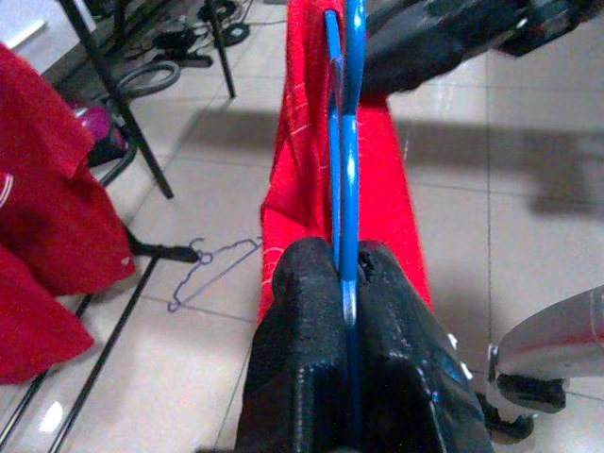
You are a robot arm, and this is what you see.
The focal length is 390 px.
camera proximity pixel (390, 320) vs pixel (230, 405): pixel (390, 320)
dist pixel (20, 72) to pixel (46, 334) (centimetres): 50.6
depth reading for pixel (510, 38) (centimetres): 15.6
